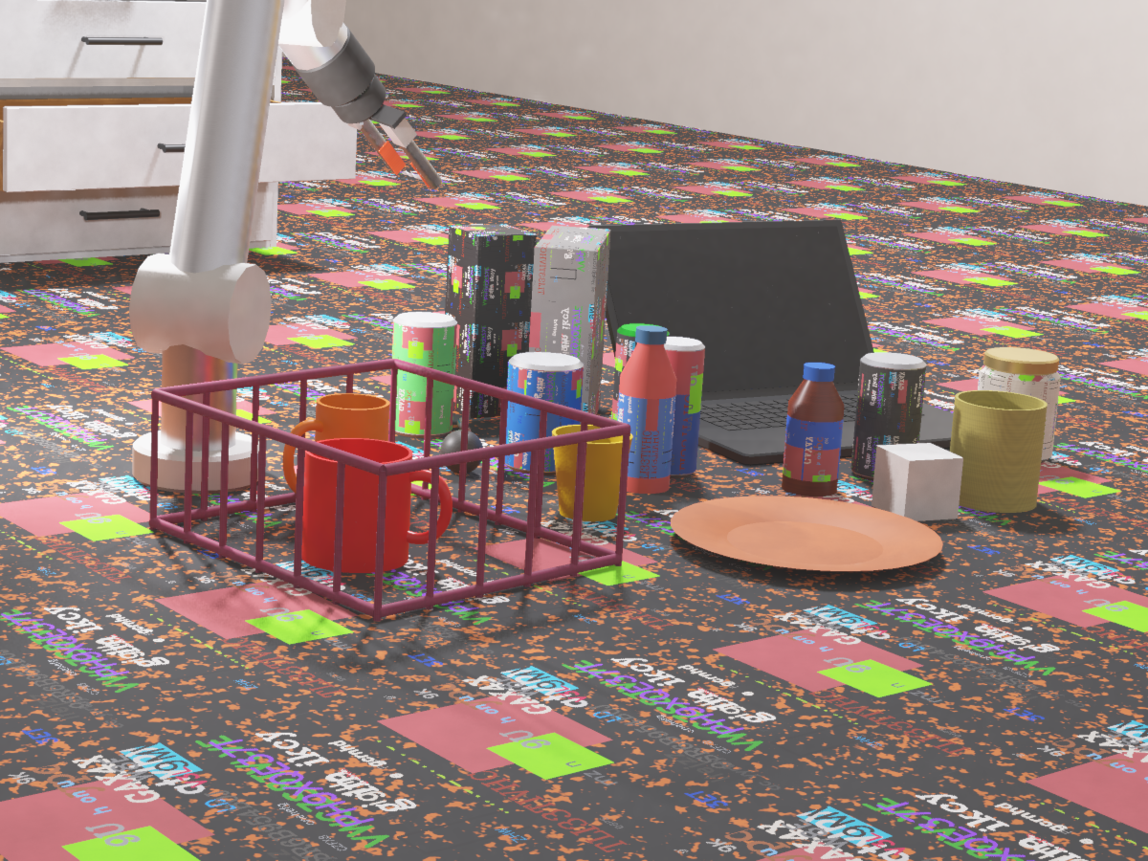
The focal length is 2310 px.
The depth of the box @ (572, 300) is 2.40 meters.
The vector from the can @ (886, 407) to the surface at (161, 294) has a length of 0.72 meters.
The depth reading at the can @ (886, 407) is 2.31 meters.
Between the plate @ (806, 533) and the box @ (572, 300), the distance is 0.43 meters.
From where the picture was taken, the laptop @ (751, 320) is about 2.67 meters away.
